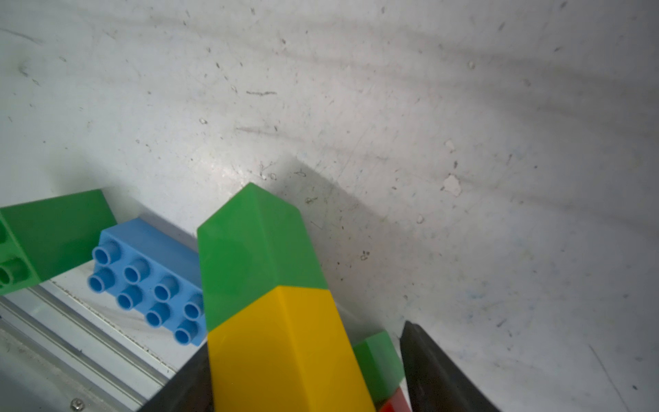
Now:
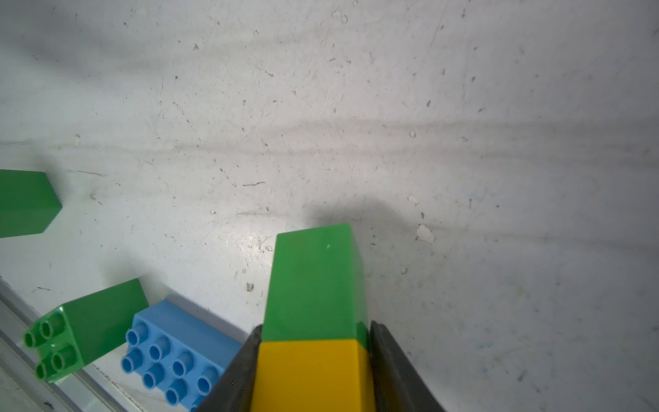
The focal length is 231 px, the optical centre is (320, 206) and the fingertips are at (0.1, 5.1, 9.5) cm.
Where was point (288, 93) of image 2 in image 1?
out of view
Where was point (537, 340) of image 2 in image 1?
[524, 296]
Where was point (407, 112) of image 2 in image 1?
[473, 33]
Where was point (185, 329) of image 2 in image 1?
[166, 253]
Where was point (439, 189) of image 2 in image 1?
[481, 138]
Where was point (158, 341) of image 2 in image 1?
[134, 262]
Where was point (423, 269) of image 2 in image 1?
[441, 220]
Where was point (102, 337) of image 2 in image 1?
[60, 252]
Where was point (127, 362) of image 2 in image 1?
[95, 281]
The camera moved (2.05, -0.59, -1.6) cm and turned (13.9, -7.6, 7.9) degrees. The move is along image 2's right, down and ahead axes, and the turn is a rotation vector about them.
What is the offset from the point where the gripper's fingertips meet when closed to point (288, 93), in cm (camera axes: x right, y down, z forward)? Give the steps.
Same point in image 1: out of view, so can't triangulate
Depth by eye ≈ 11.9 cm
Right of the camera ≈ -1.6 cm
Down from the camera ≈ -5.4 cm
Offset = (right, down, depth) − fingertips = (-1.6, -5.4, 11.9) − (0.1, 5.1, 9.5) = (-1.7, -10.5, 2.4) cm
Between the fingers? no
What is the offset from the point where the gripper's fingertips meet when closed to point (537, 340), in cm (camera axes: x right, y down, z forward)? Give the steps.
Same point in image 1: (524, 296)
Lens distortion: small
Corrected for the turn = (524, 296) rotated by (-13.9, 7.6, -7.9) degrees = (640, 348)
Disparity in x = 640 − 537 = 103 px
Pixels from centre = 640 − 320 = 320 px
Depth = (focal length × move right − pixels from centre × move ahead) / disparity = (231 × 2.05 − 320 × (-1.6)) / 103 = (473.55 − (-512)) / 103 = 985.55 / 103 = 9.6 cm
Right of the camera ≈ 9.0 cm
Down from the camera ≈ 5.2 cm
Offset = (right, down, depth) − fingertips = (9.0, 5.2, 9.6) − (0.1, 5.1, 9.5) = (8.9, 0.1, 0.1) cm
Between the fingers? no
